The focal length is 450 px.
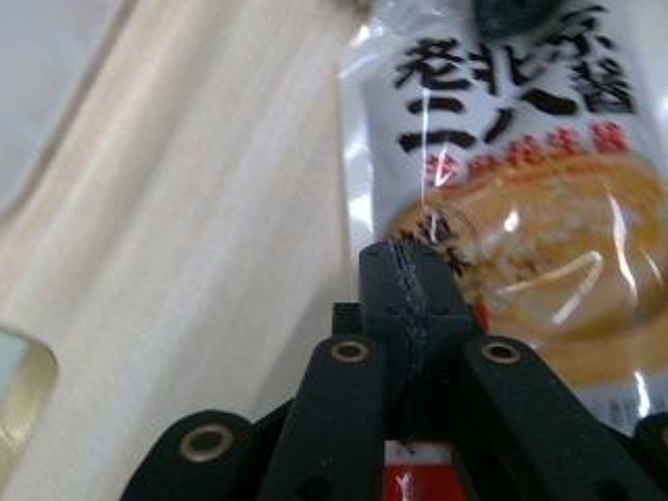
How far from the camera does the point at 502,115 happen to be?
0.356 ft

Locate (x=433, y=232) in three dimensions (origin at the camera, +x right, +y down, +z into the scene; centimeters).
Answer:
(2.1, -0.4, 9.6)

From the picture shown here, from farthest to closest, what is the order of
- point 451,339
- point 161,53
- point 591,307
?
point 161,53 → point 591,307 → point 451,339

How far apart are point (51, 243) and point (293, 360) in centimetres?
7.2

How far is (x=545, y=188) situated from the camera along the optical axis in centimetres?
9.9

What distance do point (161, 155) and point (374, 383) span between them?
0.314 ft

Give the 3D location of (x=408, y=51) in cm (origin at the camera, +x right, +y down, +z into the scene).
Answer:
(2.0, -5.5, 12.3)

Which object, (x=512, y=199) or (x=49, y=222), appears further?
(x=49, y=222)

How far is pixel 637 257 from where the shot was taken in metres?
0.097

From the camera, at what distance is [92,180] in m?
0.127

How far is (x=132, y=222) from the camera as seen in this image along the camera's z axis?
12.4 cm

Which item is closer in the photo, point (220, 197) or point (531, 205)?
point (531, 205)

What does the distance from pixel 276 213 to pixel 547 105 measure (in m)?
0.073

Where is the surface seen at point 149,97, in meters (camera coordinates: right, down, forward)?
(-0.053, -0.044, 0.133)

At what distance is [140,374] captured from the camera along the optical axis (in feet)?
0.372

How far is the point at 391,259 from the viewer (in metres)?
0.088

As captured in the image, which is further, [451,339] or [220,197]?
[220,197]

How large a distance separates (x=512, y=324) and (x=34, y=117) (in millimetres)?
135

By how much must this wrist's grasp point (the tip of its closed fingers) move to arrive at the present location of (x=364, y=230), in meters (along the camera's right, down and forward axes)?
(-0.007, -0.013, 0.006)

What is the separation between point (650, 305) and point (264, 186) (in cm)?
9.7

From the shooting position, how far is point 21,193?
0.126 m

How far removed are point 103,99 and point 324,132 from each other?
6.5 cm

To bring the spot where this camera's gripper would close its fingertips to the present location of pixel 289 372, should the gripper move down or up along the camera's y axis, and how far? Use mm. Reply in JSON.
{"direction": "down", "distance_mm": 22}

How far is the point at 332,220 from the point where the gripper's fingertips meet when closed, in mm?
23

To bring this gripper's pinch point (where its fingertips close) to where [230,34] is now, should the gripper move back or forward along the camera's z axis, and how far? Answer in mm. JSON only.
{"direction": "forward", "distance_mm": 24}

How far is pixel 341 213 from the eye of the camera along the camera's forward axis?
0.395 ft

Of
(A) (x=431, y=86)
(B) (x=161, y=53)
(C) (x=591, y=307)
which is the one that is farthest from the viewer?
(B) (x=161, y=53)
